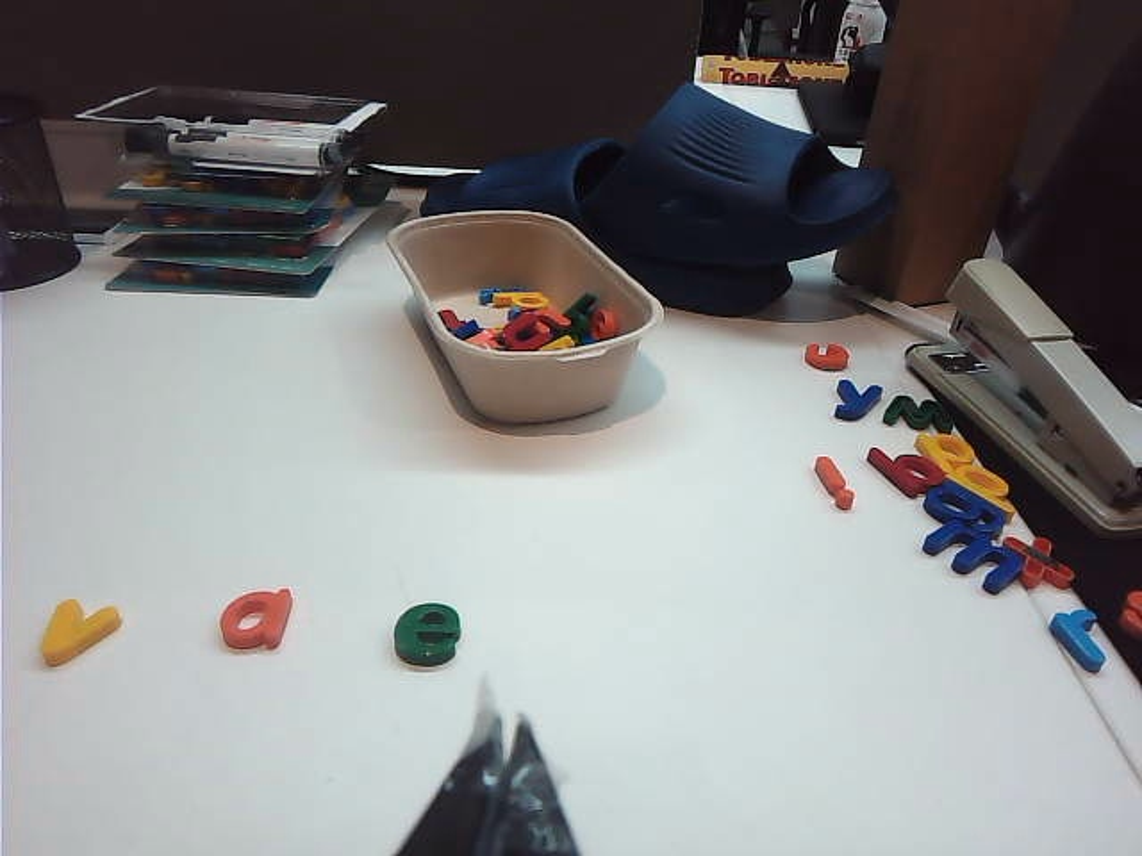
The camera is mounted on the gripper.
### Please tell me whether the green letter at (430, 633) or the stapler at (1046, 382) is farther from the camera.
As for the green letter at (430, 633) and the stapler at (1046, 382), the farther away is the stapler.

